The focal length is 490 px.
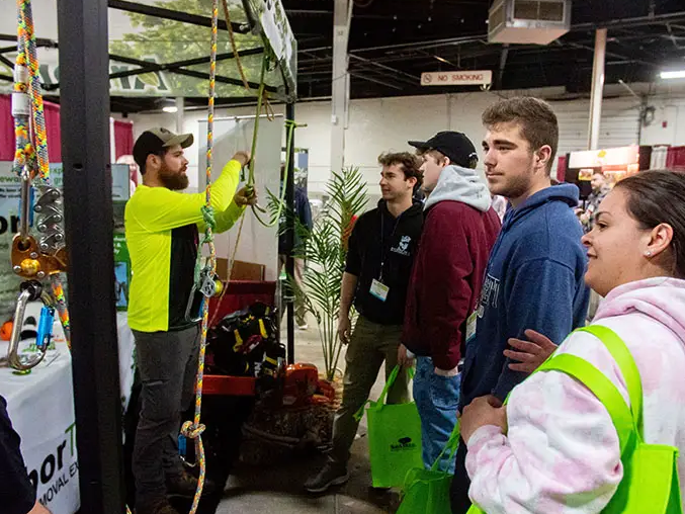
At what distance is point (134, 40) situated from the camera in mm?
3218

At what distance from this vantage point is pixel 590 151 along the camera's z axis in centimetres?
791

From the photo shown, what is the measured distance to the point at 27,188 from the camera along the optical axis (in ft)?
2.63

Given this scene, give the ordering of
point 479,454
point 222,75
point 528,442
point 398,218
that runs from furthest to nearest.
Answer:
point 222,75
point 398,218
point 479,454
point 528,442

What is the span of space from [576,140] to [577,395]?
11.5 metres

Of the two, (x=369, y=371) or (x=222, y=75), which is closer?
(x=369, y=371)

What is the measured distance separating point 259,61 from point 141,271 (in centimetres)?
175

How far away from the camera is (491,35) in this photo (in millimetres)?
6164

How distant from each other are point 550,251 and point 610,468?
751 millimetres

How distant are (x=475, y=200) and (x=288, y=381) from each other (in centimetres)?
175

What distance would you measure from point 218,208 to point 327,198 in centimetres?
629

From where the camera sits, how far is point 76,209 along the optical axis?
2.45 ft

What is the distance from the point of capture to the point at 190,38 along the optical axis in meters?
3.11

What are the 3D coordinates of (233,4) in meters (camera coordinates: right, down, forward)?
(-0.54, -1.26, 2.44)

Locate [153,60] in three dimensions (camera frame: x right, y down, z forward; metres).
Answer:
(-1.35, -1.40, 3.51)

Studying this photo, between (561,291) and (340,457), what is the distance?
1.90 m

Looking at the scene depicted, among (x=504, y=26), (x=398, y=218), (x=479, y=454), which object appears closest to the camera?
(x=479, y=454)

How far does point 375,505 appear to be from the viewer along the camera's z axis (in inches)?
104

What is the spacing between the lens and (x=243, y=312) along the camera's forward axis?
3.48 metres

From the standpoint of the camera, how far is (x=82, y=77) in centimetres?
71

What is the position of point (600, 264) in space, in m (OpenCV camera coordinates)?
(0.50, 0.01, 0.93)

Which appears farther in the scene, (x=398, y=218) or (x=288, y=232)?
(x=288, y=232)

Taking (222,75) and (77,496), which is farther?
(222,75)
